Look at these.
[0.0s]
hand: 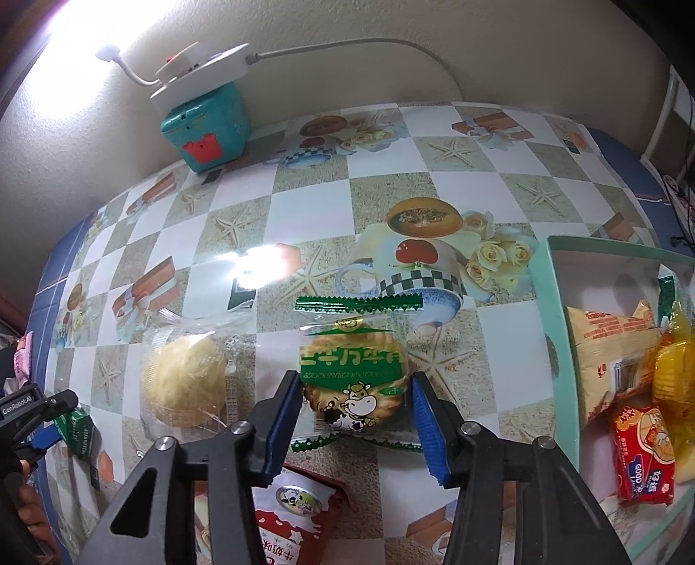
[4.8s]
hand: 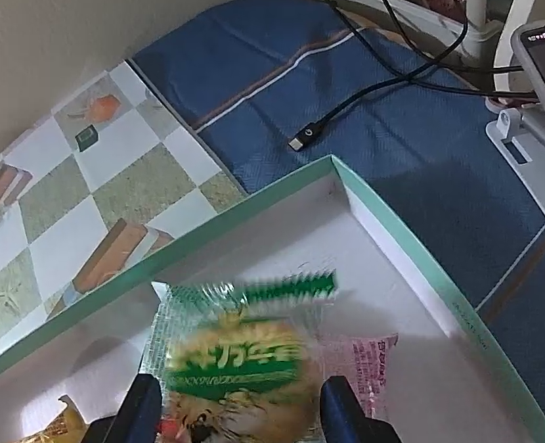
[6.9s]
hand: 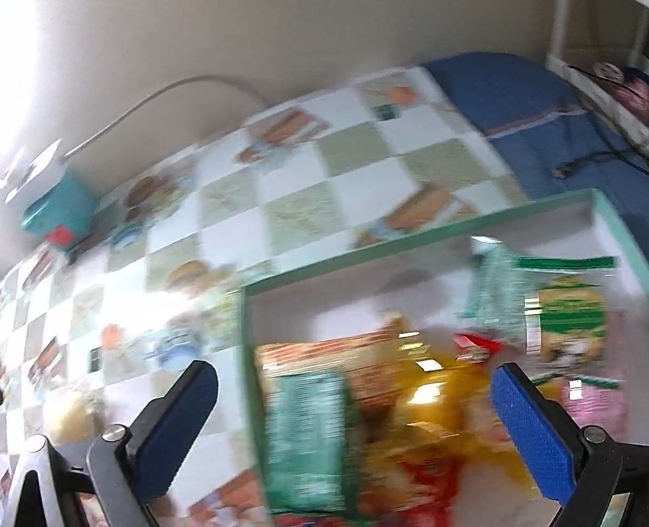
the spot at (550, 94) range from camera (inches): 11.7
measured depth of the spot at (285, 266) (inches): 10.3
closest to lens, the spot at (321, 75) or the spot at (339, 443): spot at (339, 443)
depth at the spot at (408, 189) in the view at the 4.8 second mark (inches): 9.3
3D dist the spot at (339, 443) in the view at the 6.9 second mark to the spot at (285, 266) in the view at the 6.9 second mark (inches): 6.2
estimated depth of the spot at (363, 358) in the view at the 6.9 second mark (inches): 6.9
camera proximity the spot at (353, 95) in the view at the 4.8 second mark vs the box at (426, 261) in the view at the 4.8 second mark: box at (426, 261) in the view at the 4.8 second mark
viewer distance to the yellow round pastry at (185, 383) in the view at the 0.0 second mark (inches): 4.4
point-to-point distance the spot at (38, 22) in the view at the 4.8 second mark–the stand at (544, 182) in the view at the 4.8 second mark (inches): 17.4
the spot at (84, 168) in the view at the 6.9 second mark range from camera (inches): 13.9
